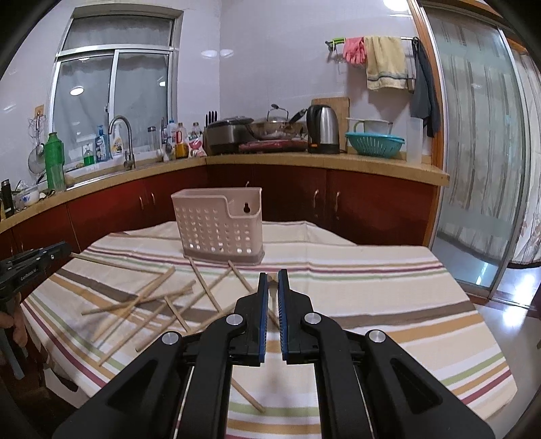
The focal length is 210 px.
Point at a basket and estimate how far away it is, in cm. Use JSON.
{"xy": [220, 227], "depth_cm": 39.0}
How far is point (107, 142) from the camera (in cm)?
100.9
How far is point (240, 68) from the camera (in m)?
1.392
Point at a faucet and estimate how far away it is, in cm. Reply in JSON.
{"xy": [128, 156], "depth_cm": 106.9}
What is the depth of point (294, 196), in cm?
80.3
